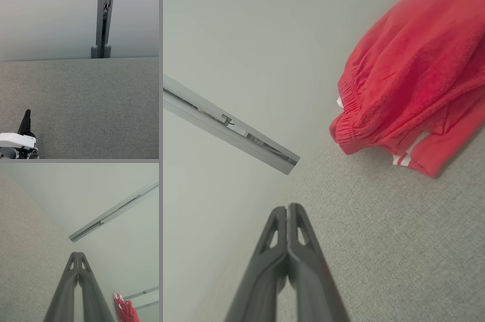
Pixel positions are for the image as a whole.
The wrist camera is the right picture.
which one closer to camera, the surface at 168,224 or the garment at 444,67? The garment at 444,67
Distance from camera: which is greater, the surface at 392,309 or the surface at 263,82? The surface at 263,82
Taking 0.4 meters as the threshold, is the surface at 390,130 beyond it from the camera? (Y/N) N
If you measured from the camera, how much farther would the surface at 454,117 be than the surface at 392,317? Around 0.060 meters
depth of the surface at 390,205 Around 0.244 meters
